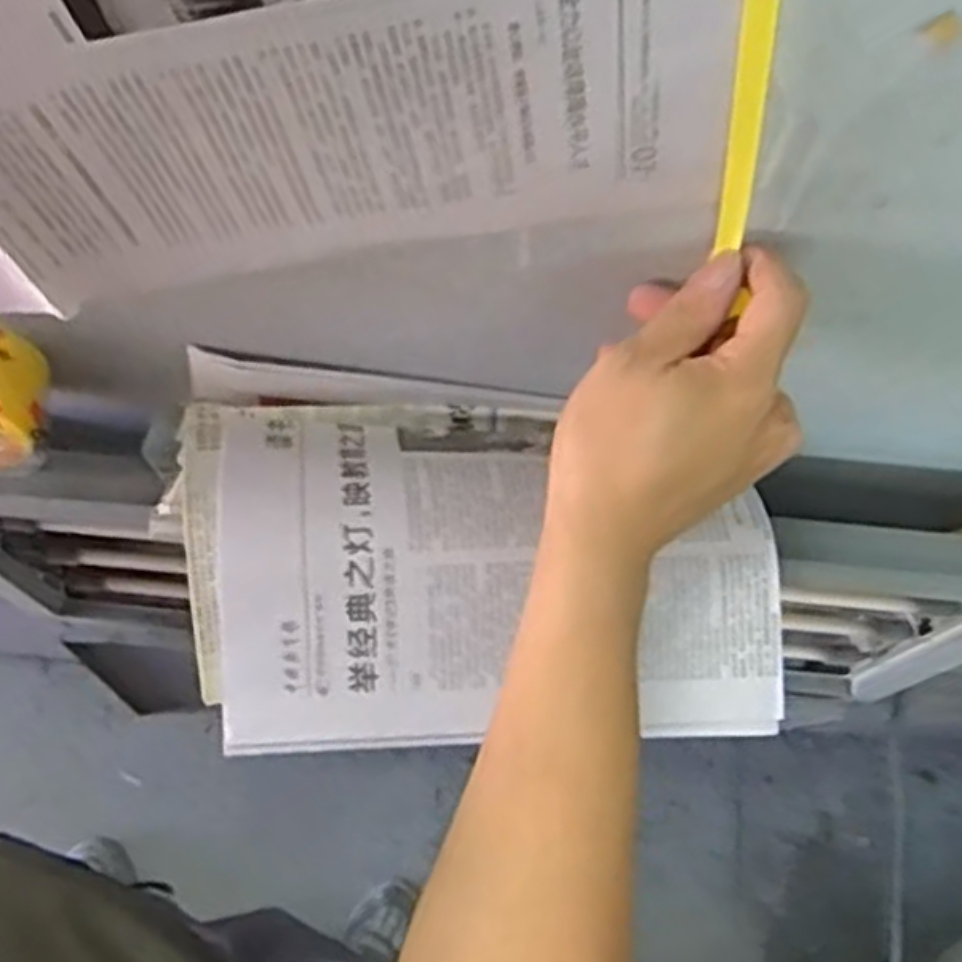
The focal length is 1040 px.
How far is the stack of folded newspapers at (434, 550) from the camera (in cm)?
53.6
